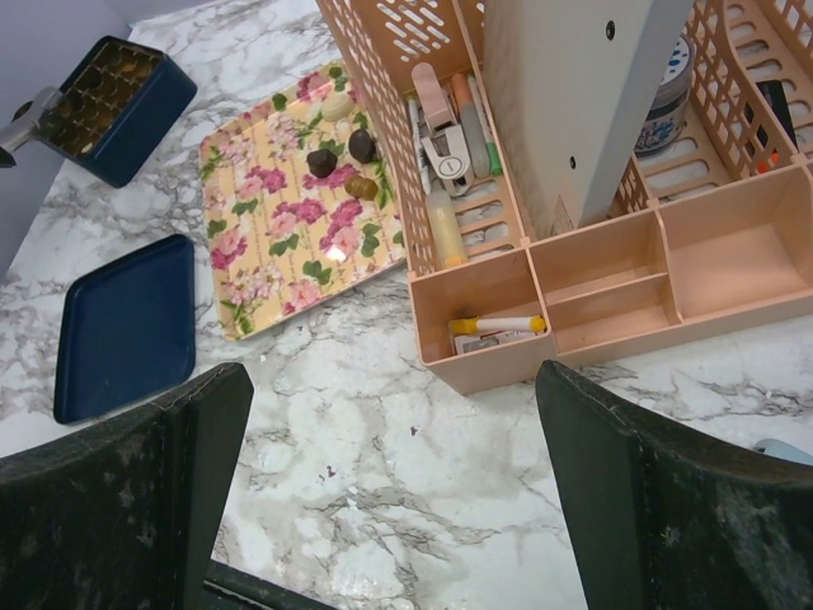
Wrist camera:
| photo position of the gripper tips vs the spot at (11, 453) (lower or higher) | Higher. |
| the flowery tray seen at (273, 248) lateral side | Left. |
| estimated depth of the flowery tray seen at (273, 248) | 0.516 m. |
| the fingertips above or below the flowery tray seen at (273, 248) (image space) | Below. |
